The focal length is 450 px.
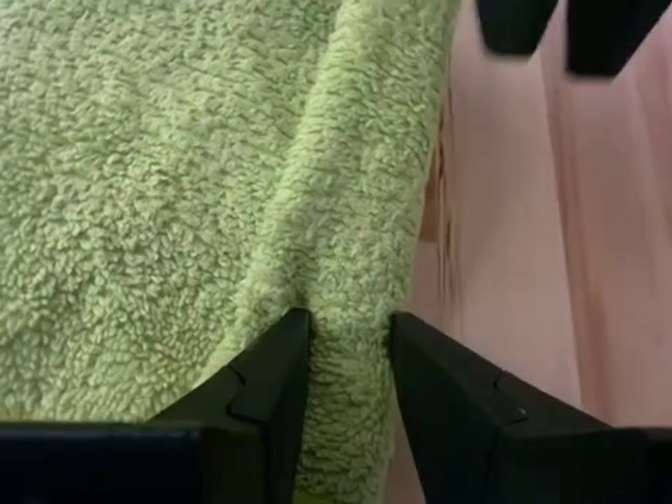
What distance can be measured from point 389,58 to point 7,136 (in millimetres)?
103

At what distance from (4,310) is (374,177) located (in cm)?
9.4

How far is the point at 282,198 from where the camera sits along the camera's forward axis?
0.111m

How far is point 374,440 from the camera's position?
0.097 m

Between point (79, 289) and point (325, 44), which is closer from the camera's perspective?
point (79, 289)

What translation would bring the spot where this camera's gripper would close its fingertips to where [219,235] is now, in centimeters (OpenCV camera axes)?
(-3.4, -2.4, 0.2)

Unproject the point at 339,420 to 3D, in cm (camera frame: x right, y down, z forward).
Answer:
(0.1, 3.6, 9.6)

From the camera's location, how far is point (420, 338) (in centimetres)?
9.0

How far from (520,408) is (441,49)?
99mm

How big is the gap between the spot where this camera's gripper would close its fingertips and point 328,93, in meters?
0.064

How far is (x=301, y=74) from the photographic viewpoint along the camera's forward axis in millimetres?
129

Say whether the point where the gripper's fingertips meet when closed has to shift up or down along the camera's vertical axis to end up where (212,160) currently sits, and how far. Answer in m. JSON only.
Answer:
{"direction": "up", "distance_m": 0.044}

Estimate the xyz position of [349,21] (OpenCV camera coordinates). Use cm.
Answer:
(0.4, -6.4, 12.7)

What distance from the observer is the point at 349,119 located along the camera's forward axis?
11.8 centimetres

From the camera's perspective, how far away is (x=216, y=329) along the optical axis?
10.3 cm

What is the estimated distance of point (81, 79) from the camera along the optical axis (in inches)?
4.75

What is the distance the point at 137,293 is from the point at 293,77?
73mm

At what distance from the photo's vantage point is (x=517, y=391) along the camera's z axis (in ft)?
0.227

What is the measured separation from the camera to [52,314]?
10.4cm

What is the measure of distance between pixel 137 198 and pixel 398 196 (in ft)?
0.213

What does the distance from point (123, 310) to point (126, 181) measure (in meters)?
0.033

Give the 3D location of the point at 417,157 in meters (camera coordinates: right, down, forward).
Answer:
(0.021, -0.024, 0.117)

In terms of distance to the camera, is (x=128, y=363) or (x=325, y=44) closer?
(x=128, y=363)
